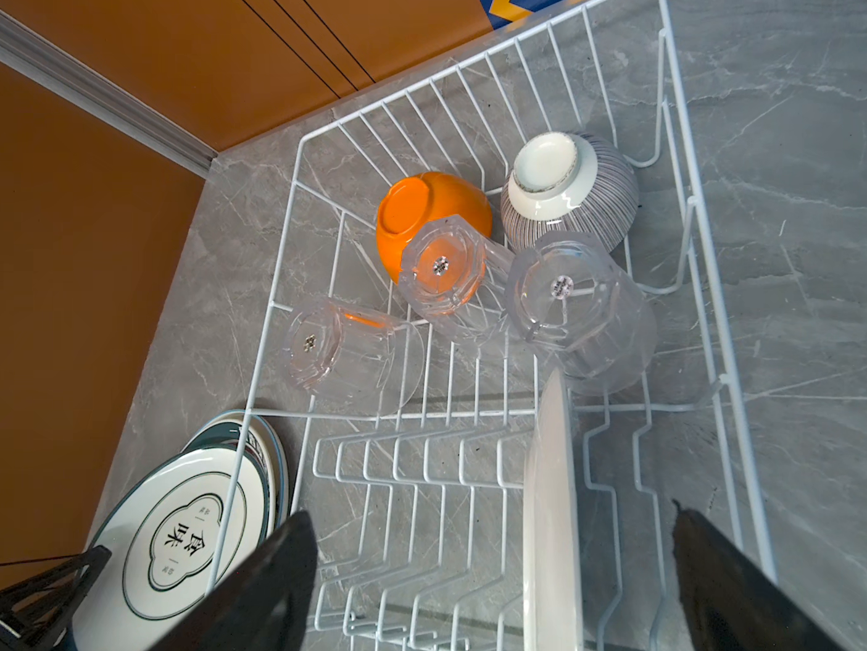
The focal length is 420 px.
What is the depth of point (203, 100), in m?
0.686
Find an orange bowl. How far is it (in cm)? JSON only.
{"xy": [431, 196], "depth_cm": 35.0}
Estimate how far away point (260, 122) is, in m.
0.726
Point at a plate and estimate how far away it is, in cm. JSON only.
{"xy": [159, 530], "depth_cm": 44.4}
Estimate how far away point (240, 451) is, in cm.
30.9
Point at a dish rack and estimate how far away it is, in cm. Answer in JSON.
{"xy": [418, 471], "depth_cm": 36.3}
